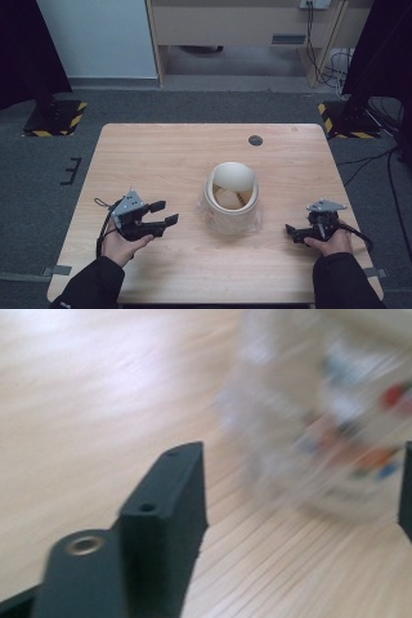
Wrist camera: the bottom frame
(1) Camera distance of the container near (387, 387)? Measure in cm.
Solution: Depth: 16.2 cm.
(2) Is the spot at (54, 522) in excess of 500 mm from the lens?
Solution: no
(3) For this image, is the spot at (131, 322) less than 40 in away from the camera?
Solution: yes
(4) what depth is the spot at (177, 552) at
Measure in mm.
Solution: The depth is 80 mm.
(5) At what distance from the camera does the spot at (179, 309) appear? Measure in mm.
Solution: Estimated at 414 mm.
